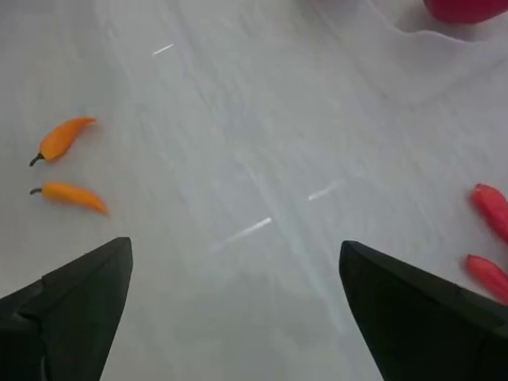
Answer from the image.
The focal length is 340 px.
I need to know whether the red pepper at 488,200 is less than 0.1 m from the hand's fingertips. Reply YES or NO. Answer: NO
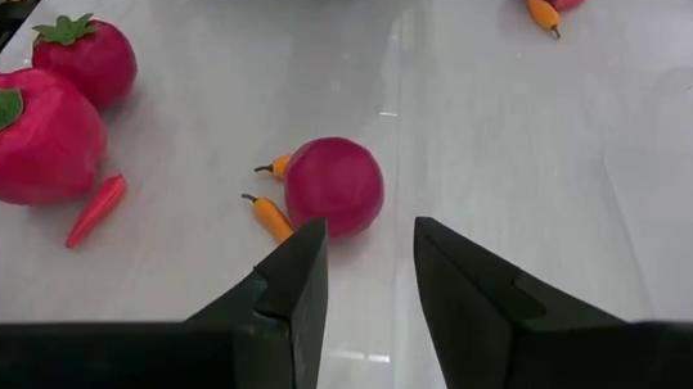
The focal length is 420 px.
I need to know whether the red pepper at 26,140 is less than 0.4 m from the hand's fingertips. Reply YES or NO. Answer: YES
